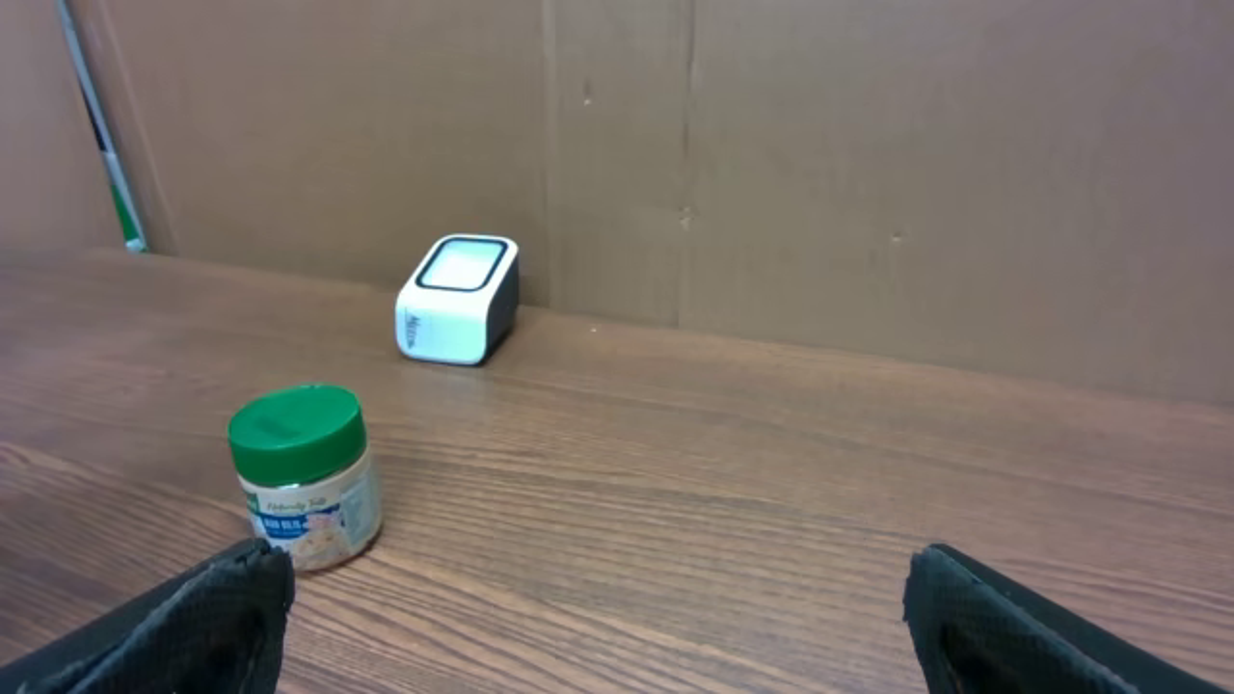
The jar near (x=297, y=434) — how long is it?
9.9 cm
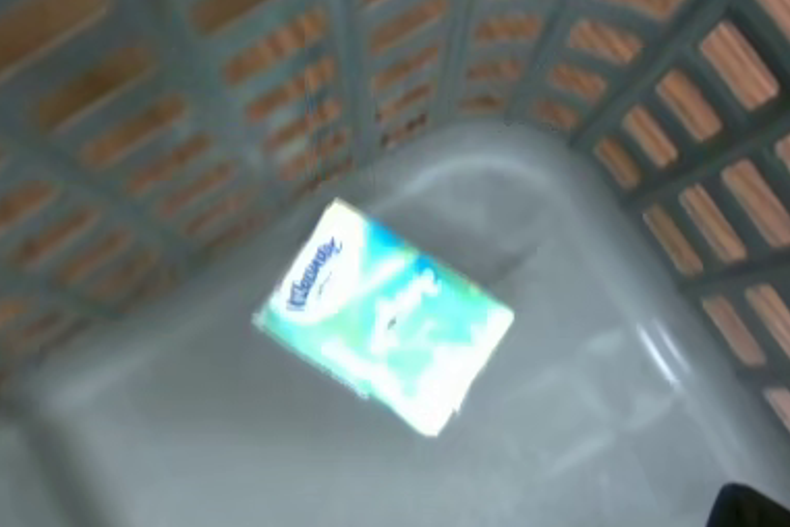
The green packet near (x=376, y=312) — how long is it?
7.2 cm
